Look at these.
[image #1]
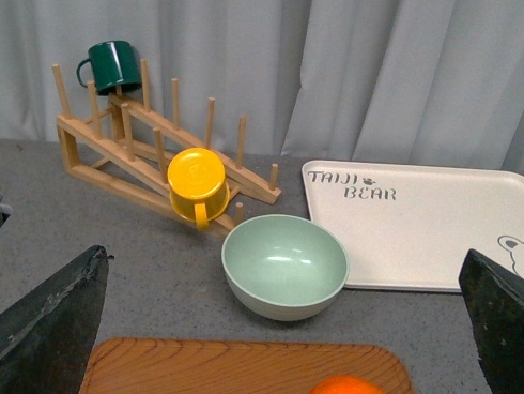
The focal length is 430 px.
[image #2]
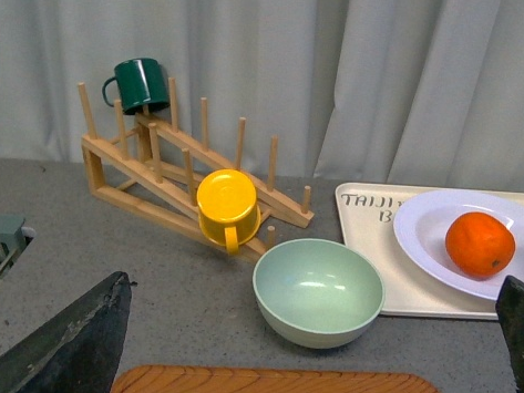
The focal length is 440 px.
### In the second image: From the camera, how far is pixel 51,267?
About 54.1 centimetres

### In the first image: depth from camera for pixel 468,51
About 65.2 centimetres

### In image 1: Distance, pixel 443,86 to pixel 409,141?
About 10.0 centimetres

